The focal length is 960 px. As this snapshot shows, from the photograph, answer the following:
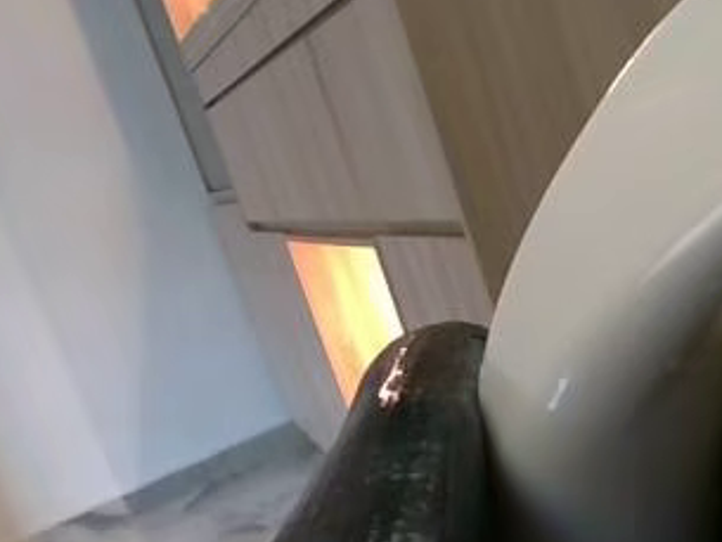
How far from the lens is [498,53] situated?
1103mm

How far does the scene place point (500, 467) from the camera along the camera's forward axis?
70 millimetres

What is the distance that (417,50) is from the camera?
107.7 centimetres

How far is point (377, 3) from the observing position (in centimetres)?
112.2

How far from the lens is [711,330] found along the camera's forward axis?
5.9 cm

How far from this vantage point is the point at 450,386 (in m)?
0.075

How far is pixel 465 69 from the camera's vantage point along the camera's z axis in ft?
3.581

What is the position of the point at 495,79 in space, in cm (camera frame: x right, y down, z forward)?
(15.7, -22.0, 110.4)

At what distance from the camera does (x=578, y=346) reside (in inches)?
2.45

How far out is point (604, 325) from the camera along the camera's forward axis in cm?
6.0

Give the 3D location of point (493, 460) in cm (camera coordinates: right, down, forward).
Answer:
(1.0, 1.4, 7.1)

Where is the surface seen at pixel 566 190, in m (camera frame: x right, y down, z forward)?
(0.016, -0.006, 0.073)
